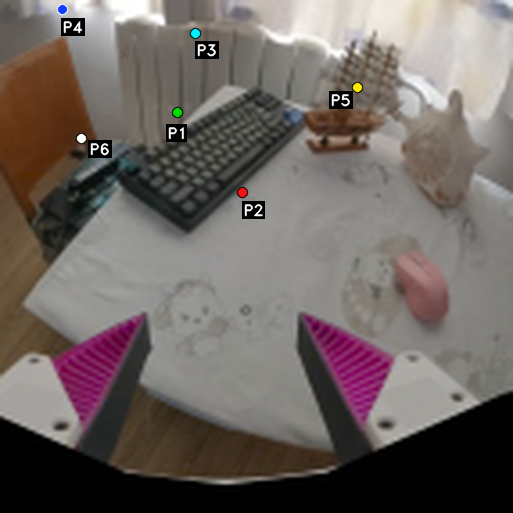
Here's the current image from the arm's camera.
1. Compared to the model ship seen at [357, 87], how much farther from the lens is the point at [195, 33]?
The gap is 248 mm.
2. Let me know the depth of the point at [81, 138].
816 mm or so.
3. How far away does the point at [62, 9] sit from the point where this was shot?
I'd say 695 mm.
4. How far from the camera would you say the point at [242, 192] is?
458 mm.
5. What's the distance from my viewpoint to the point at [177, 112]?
945 mm, roughly.
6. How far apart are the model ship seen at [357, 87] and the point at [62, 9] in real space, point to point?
It's about 1086 mm.
